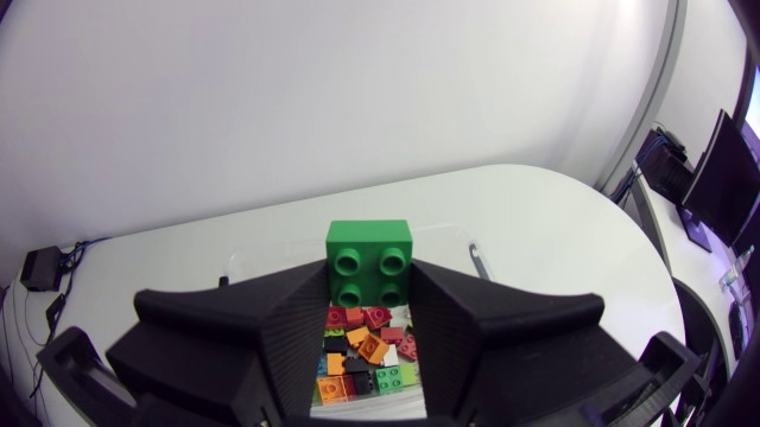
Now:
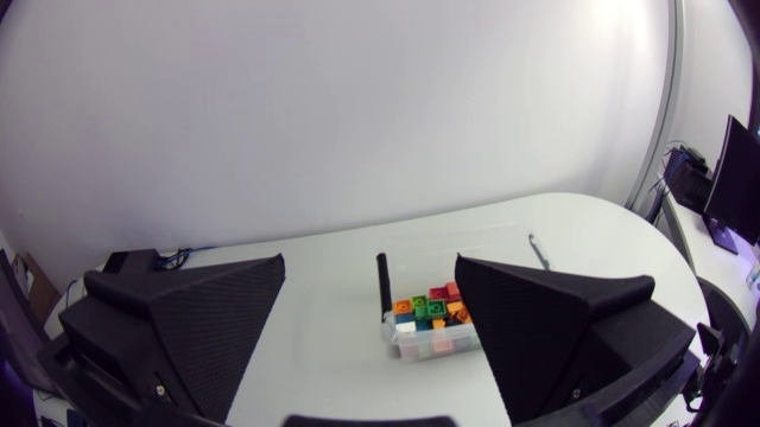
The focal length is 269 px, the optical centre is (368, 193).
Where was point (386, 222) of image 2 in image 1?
[287, 201]
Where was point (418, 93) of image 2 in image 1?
[315, 26]
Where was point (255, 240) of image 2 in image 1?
[144, 228]
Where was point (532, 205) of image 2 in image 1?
[482, 181]
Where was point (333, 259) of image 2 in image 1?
[217, 253]
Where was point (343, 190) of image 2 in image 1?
[225, 164]
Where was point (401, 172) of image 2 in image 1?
[298, 138]
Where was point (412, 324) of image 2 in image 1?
hidden
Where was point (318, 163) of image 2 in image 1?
[188, 131]
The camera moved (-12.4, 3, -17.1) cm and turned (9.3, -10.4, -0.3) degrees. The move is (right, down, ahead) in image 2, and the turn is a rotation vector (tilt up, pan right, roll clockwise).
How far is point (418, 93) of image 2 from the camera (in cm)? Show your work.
In image 1: (315, 26)
Lens distortion: too large to triangulate
Depth ≈ 56.4 cm
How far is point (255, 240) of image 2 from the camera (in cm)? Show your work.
In image 1: (144, 228)
Lens distortion: too large to triangulate
Depth ≈ 72.1 cm
